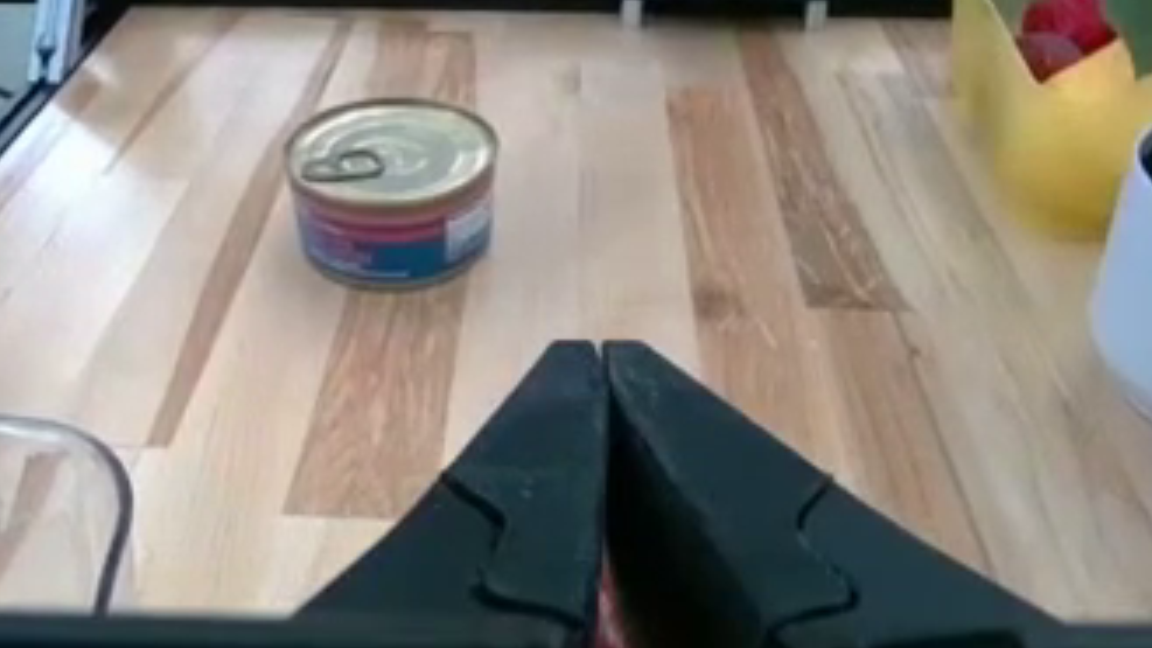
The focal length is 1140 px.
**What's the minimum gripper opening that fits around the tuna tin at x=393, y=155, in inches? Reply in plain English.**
For the tuna tin at x=393, y=155, the width is 2.9 in.

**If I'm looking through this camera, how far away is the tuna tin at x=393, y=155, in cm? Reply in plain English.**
The distance from the camera to the tuna tin at x=393, y=155 is 45.6 cm.

